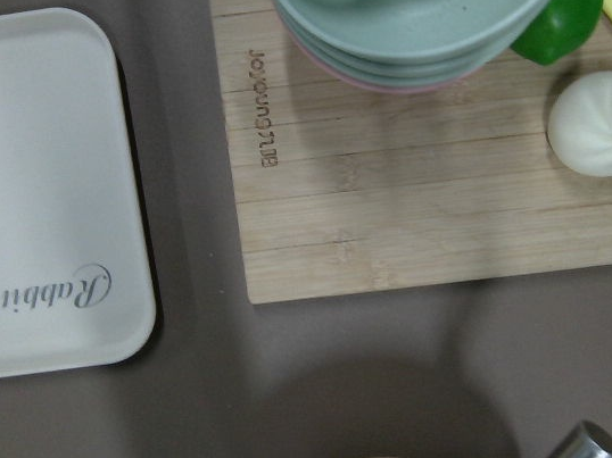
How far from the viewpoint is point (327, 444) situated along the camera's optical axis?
356 millimetres

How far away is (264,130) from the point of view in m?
0.320

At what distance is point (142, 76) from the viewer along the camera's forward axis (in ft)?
1.093

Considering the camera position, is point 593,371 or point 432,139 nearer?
point 432,139

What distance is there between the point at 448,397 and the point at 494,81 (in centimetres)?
20.6

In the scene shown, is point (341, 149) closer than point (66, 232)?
Yes

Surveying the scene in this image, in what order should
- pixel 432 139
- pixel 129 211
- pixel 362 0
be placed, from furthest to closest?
pixel 129 211, pixel 432 139, pixel 362 0

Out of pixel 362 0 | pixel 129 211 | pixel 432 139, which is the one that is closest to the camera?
pixel 362 0

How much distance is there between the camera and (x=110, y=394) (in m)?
0.353

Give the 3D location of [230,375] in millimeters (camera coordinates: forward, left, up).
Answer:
(352, 50, -98)

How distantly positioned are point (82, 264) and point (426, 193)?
225 millimetres

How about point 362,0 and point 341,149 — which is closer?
point 362,0

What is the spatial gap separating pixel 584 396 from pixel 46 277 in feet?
1.197

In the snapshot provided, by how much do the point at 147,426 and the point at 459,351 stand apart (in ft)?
0.702

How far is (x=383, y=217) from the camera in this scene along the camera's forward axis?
0.325 meters

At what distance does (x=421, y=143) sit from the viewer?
0.320 m

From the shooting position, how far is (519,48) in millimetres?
289

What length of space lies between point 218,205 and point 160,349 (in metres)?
0.104

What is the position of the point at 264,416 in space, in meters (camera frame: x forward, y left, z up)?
(0.354, 0.028, -0.126)

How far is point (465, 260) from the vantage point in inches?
12.90

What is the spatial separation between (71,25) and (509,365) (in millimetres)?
358

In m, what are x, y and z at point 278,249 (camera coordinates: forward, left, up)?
(0.327, 0.017, -0.013)

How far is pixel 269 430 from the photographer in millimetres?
355
